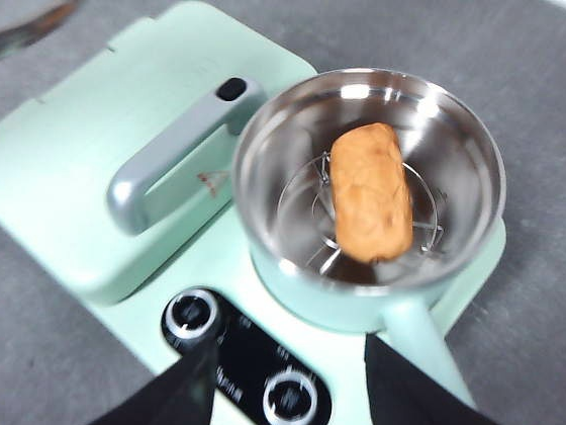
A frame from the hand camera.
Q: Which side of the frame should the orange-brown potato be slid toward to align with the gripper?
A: left
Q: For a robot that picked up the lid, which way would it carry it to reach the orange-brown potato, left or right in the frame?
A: right
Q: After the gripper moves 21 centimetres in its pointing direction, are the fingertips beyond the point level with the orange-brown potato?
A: Yes
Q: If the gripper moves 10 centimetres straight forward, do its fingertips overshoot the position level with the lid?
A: No
